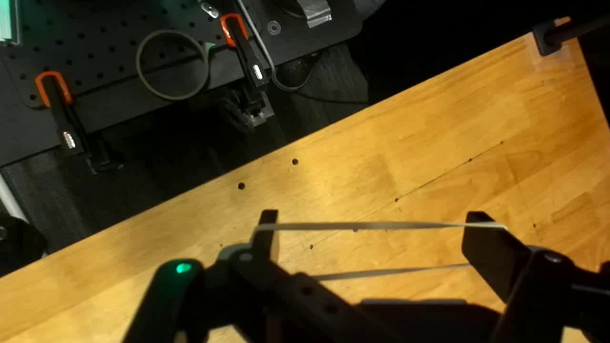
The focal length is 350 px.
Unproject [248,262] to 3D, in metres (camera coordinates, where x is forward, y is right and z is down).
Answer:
(0.112, -0.019, 0.029)

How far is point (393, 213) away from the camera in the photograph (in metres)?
0.520

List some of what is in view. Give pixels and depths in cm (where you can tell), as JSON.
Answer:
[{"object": "pale elastic", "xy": [372, 226]}, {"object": "tape roll", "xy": [172, 93], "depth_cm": 44.8}, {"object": "black side bench", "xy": [115, 95], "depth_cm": 42.9}]

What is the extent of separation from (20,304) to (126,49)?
0.327 meters

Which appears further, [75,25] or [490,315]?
[75,25]

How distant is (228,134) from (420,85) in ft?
2.570

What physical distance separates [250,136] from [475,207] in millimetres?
821

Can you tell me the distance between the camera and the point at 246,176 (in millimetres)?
472

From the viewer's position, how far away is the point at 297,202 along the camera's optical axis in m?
0.486

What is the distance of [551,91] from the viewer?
59.3 centimetres

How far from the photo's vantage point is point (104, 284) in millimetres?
429

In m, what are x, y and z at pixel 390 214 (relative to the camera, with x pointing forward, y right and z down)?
(0.518, 0.123, 0.061)

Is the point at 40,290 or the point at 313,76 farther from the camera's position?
the point at 313,76

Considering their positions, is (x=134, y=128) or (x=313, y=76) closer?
(x=134, y=128)

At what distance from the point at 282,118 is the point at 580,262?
0.913 m

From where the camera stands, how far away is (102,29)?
0.425 meters

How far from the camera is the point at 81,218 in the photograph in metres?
1.077

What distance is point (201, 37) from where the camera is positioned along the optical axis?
45.2cm
